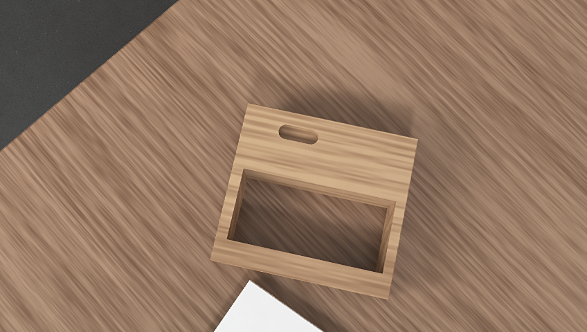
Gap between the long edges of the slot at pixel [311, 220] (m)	0.050
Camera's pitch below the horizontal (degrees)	79
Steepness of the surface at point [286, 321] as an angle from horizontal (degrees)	0
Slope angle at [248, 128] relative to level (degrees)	0
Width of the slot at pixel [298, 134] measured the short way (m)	0.011
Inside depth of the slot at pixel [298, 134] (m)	0.008
